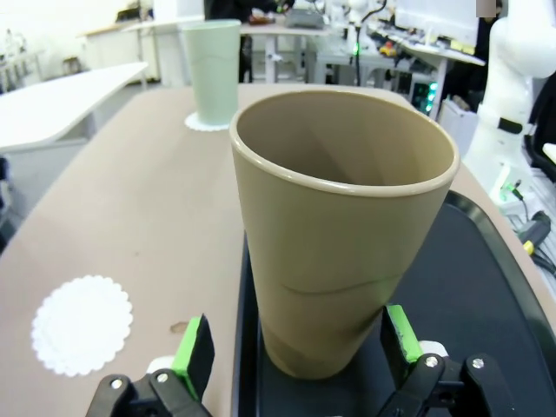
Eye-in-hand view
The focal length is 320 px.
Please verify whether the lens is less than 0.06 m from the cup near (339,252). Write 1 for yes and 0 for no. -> 0
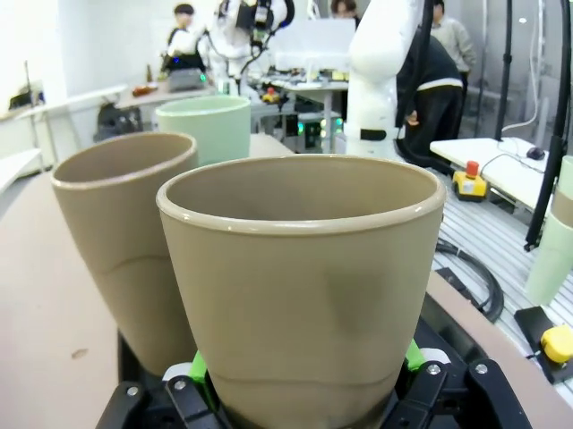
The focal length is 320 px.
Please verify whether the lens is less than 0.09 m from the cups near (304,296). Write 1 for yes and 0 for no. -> 1
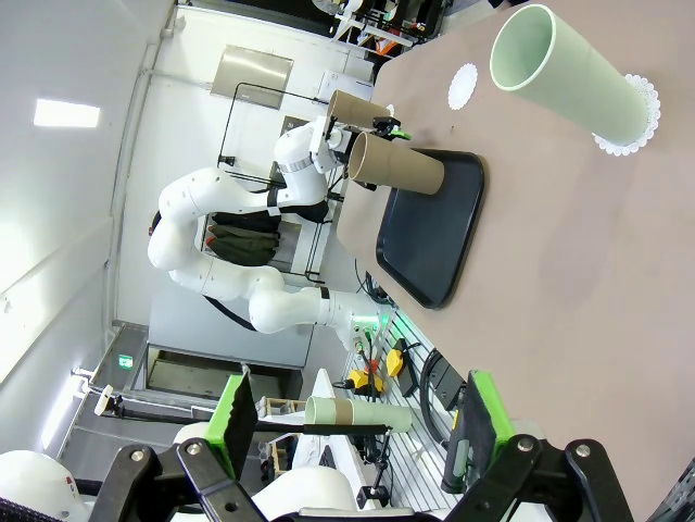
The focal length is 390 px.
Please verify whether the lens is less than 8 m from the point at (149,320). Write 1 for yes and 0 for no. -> 1
